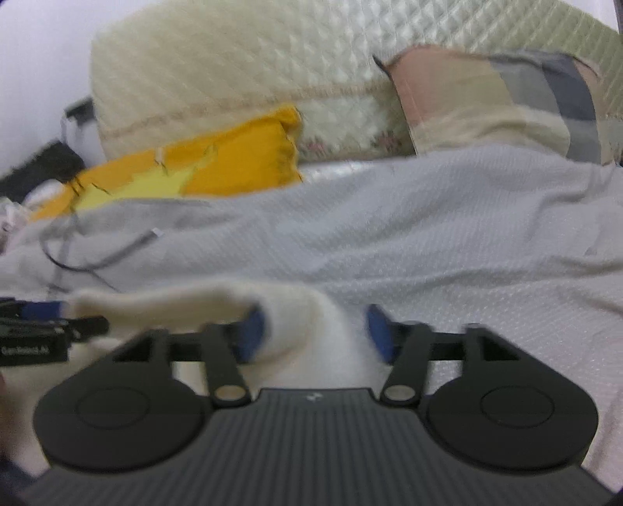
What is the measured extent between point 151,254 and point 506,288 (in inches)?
14.31

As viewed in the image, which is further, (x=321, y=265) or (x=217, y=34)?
(x=217, y=34)

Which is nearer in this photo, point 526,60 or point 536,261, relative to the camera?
point 536,261

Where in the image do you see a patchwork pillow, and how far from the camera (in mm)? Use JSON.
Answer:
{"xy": [498, 101], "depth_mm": 474}

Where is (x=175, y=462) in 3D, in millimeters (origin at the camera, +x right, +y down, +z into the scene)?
(-24, 38, 34)

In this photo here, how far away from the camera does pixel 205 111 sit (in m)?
0.647

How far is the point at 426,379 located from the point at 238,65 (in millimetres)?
745

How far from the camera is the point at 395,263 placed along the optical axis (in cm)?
25.4

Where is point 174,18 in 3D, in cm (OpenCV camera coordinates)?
(-37.7, -59.1, 52.9)

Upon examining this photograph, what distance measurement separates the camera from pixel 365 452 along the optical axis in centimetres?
4.0

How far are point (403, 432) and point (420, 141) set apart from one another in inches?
20.66

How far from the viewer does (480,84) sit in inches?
18.88

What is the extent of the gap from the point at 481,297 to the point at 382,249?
0.103m

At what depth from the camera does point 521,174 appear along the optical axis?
13.04 inches

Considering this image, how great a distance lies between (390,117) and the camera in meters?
0.662

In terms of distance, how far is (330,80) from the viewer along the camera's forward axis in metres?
0.622

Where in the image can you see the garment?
[186, 308]

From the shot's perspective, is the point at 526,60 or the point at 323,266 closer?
the point at 323,266

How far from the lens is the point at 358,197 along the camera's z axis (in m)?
0.331
